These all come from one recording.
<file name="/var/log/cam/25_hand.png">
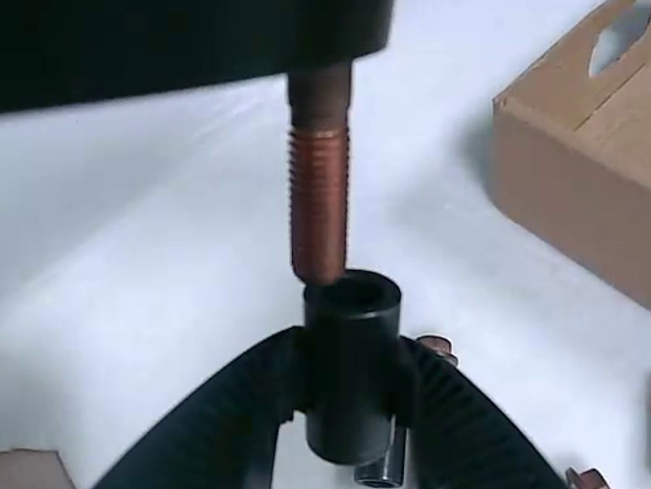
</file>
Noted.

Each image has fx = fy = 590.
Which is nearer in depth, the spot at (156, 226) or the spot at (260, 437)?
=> The spot at (260, 437).
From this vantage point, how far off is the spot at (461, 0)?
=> 357 mm.
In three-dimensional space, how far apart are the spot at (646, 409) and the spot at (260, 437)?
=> 169 mm.
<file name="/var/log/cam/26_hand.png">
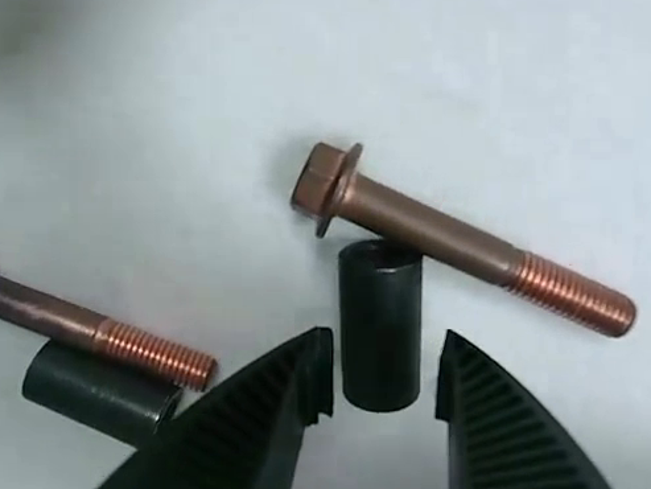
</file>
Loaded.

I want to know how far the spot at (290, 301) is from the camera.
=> 139 mm.
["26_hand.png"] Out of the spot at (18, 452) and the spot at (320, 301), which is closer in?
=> The spot at (320, 301).
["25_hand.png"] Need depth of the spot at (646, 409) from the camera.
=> 208 mm.
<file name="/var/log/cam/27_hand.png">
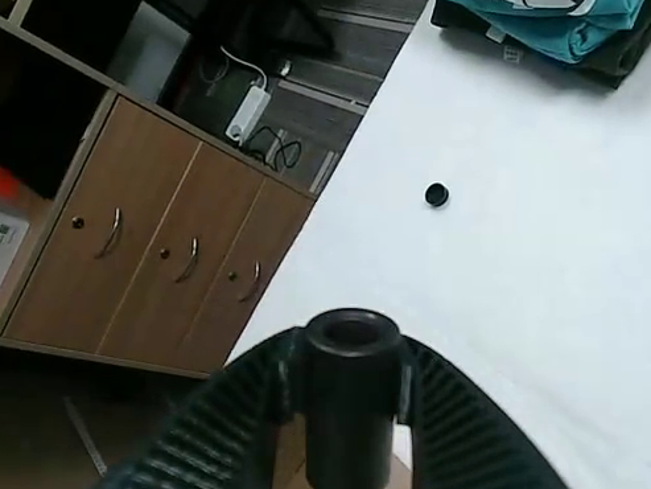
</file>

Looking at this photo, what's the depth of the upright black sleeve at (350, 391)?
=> 123 mm.
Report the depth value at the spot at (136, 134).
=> 1234 mm.
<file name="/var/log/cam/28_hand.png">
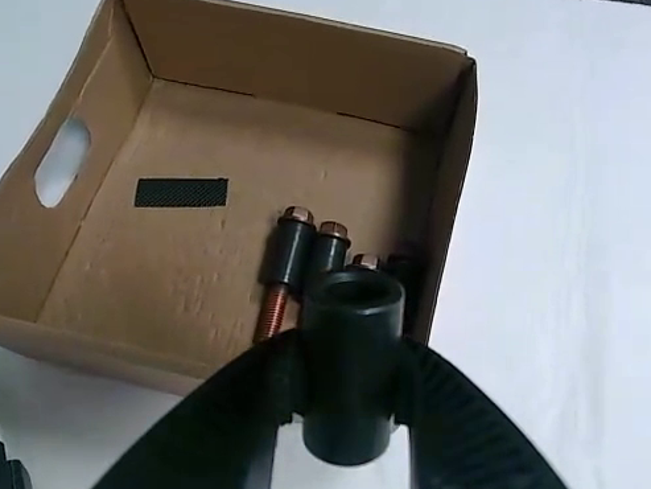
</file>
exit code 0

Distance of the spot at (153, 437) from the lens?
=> 100 mm.
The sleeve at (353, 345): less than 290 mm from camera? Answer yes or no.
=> Yes.
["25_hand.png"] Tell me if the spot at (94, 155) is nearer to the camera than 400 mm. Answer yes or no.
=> Yes.
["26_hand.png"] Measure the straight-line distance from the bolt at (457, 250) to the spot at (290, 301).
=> 42 mm.
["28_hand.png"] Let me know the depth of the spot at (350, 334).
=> 124 mm.
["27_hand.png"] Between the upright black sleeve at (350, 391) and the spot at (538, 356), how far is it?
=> 243 mm.
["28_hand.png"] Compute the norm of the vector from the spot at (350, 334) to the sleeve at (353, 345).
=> 3 mm.
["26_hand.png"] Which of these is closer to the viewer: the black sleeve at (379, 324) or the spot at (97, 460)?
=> The black sleeve at (379, 324).
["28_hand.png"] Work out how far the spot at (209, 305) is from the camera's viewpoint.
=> 303 mm.
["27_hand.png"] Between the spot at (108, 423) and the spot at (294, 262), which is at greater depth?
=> The spot at (108, 423).
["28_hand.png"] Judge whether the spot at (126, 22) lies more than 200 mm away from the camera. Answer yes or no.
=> Yes.
